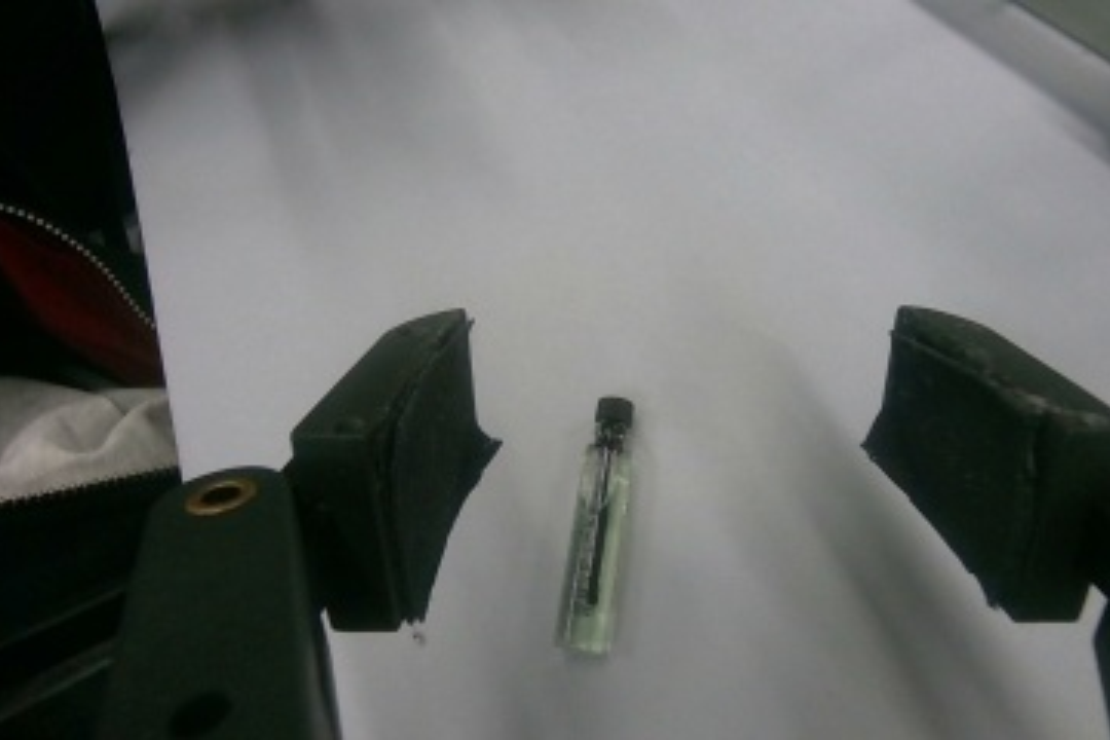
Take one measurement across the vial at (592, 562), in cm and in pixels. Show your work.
True span ~ 5.0 cm
Endpoints: (582, 651), (612, 400)
Span in the image = sqrt((612 - 582)**2 + (651 - 400)**2) = 253 px
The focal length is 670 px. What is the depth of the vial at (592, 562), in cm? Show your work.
Depth = focal length * true span / span in the image = 670 * 5.0 / 253 = 13.2 cm
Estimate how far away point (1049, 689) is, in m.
0.109
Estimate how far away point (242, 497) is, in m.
0.070
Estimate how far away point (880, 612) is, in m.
0.120
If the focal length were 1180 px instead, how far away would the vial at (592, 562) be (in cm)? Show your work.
Depth = focal length * true span / span in the image = 1180 * 5.0 / 253 = 23.3 cm
